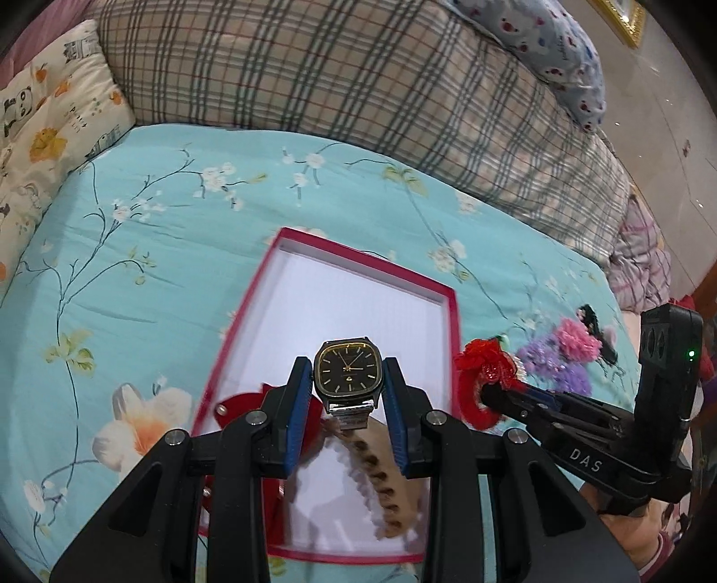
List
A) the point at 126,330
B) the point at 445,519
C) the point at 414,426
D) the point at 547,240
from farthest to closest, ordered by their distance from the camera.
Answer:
1. the point at 547,240
2. the point at 126,330
3. the point at 414,426
4. the point at 445,519

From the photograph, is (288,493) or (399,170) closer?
(288,493)

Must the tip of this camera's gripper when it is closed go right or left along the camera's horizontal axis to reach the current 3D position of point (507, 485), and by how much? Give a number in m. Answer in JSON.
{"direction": "right", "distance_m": 0.043}

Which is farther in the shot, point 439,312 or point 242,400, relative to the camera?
point 439,312

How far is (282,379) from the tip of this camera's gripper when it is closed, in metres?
0.106

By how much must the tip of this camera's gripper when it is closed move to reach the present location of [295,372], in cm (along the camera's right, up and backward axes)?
(-1.9, 0.4, 2.7)

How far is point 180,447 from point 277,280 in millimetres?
218

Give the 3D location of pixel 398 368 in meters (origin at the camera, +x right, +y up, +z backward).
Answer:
(0.021, -0.030, -0.108)

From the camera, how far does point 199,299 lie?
0.755 feet

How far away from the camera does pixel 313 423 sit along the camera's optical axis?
0.187 m

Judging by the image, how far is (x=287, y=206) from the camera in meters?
0.310

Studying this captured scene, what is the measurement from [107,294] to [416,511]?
33.1 cm

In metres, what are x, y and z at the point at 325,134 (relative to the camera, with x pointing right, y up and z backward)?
(-0.030, 0.244, -0.375)

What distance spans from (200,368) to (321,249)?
0.169 m

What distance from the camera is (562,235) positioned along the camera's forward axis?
0.547 metres

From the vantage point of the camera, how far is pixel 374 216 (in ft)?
1.128

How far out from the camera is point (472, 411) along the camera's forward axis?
16.4cm

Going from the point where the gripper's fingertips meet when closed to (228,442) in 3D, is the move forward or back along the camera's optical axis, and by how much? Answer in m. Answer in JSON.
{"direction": "back", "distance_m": 0.066}

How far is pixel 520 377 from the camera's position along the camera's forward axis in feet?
0.943

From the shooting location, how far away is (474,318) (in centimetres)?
33.9

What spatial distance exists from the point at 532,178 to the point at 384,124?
13.57 inches

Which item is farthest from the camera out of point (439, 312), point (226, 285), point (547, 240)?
point (547, 240)

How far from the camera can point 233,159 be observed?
0.314 m

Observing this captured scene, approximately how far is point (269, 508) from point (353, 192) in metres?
0.351

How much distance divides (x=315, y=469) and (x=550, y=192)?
67.4cm

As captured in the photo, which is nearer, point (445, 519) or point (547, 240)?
point (445, 519)

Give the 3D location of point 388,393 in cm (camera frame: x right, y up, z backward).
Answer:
(1.6, -3.7, -9.8)
